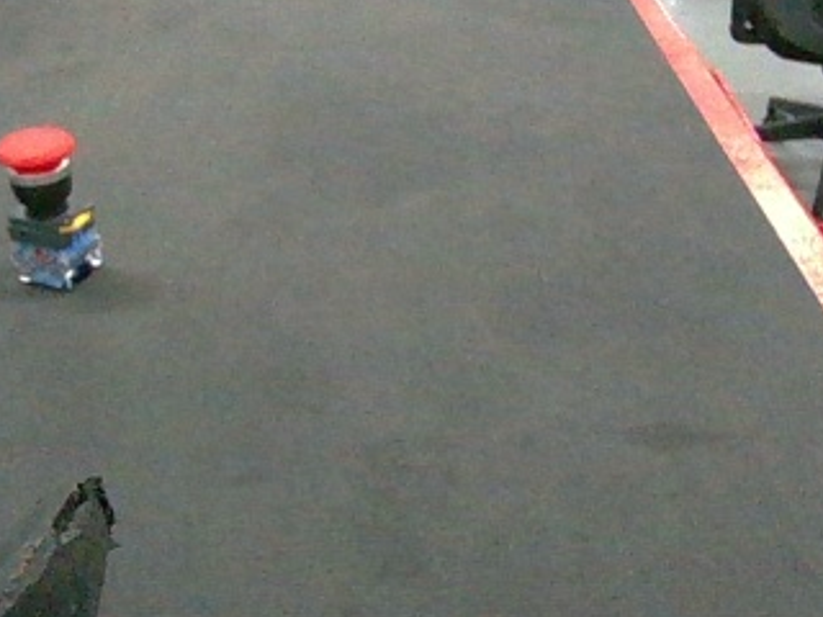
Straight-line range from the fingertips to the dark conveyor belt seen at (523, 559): 12 inches.
